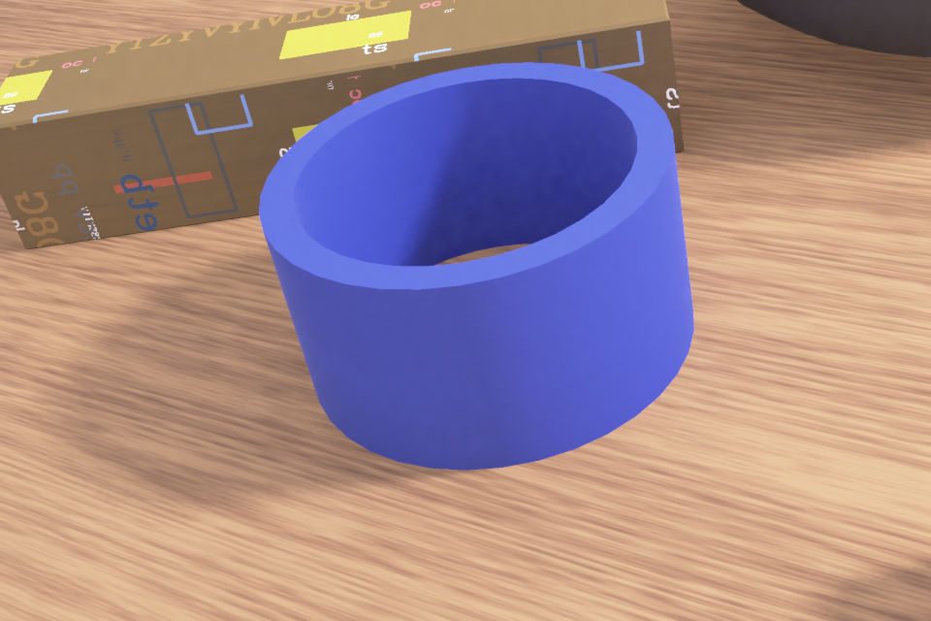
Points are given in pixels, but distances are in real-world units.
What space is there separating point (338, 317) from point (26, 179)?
0.151 m

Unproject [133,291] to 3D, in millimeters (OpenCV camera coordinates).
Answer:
(-90, -5, 379)

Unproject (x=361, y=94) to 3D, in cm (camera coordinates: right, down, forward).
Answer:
(-2.8, -5.8, 37.4)

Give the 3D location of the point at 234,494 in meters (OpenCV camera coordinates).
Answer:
(-0.050, 0.040, 0.305)

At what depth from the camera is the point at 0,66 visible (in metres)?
0.522

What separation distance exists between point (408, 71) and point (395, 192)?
4.2 centimetres

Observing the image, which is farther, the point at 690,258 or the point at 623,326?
the point at 690,258

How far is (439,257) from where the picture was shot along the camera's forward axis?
361mm

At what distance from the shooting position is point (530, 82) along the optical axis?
0.331 m

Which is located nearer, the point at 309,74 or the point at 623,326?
the point at 623,326

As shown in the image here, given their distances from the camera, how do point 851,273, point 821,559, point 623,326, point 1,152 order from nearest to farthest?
point 821,559, point 623,326, point 851,273, point 1,152

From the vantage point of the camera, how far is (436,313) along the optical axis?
0.273 metres

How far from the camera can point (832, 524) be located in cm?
26.6

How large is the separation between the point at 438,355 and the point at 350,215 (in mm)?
70

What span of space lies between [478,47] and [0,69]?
235 mm

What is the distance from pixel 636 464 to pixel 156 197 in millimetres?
174

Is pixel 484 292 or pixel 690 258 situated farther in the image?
pixel 690 258

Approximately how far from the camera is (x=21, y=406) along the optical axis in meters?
0.347

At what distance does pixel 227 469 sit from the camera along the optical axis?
1.026 ft

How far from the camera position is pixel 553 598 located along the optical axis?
265 millimetres

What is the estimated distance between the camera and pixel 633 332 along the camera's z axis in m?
0.290

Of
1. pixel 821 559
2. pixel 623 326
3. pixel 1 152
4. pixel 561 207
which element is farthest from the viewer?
pixel 1 152

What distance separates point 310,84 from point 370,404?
11.3 centimetres
